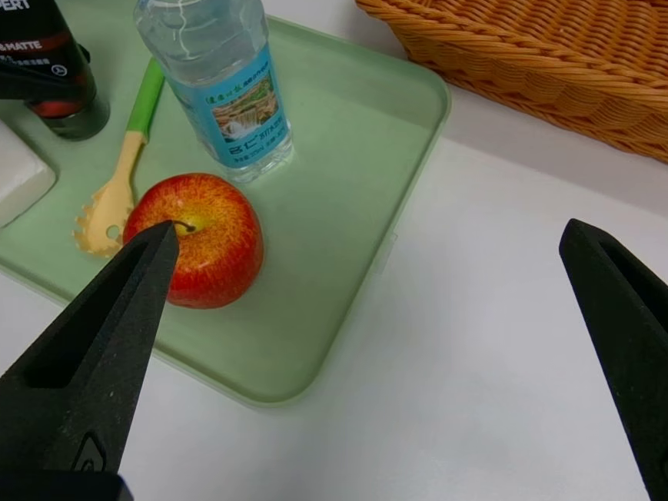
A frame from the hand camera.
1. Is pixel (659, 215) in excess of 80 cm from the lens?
No
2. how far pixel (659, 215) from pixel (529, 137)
9.9 cm
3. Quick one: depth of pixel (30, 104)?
34.3 cm
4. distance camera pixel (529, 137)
36.0 cm
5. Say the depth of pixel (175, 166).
36.6 cm
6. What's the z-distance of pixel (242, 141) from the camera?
31.2 cm
